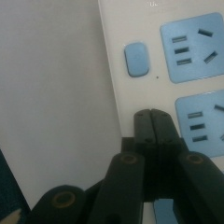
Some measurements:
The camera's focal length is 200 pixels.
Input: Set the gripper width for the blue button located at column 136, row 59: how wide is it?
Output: 0.012 metres
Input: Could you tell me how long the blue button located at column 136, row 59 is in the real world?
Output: 0.018 metres
